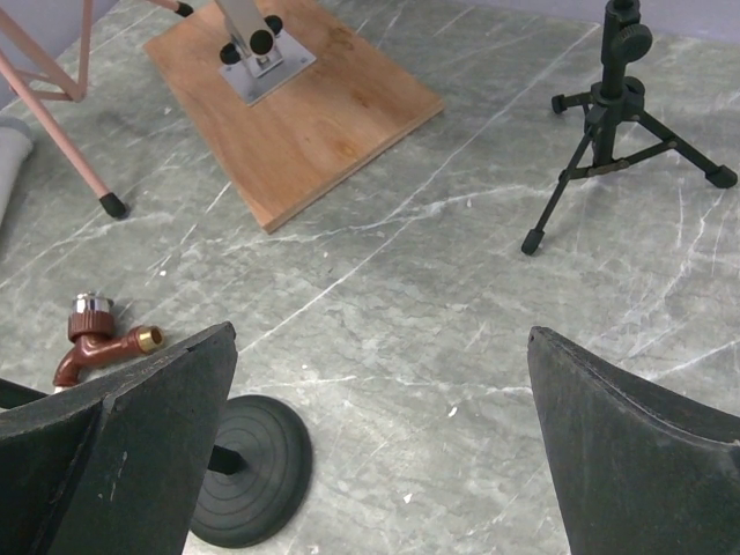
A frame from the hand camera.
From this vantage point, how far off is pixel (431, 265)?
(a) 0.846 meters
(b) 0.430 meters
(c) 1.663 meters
b
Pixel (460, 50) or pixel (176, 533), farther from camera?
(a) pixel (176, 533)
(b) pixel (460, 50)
b
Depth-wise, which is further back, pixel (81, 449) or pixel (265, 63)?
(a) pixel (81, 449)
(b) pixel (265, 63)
b
